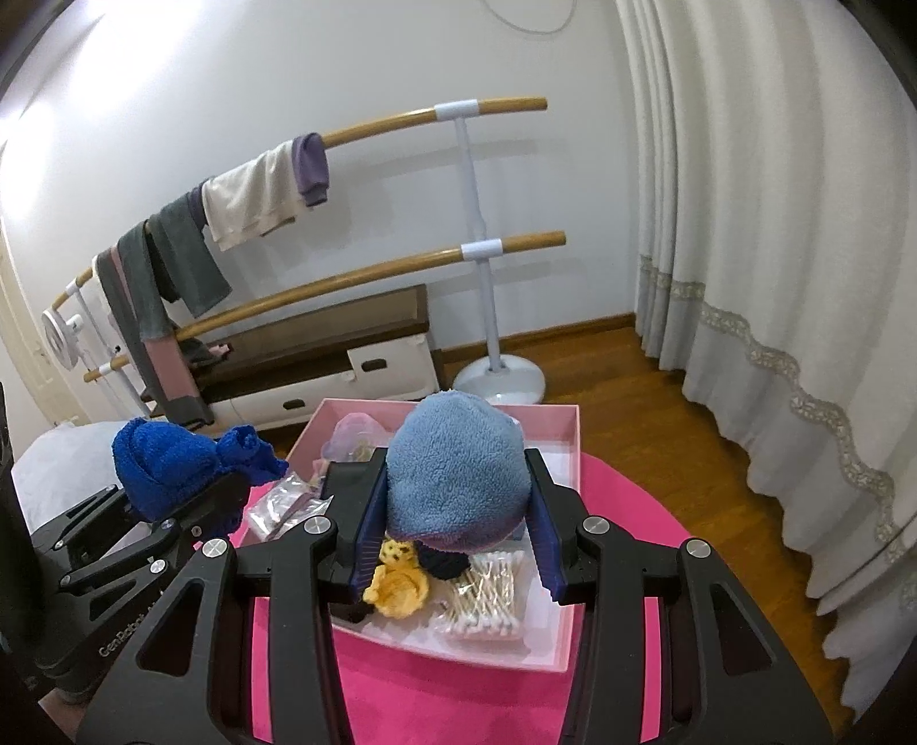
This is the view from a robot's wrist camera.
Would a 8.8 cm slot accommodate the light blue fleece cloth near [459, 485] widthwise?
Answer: Yes
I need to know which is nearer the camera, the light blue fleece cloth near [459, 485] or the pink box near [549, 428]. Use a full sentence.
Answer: Between the pink box near [549, 428] and the light blue fleece cloth near [459, 485], the nearer to the camera turns out to be the light blue fleece cloth.
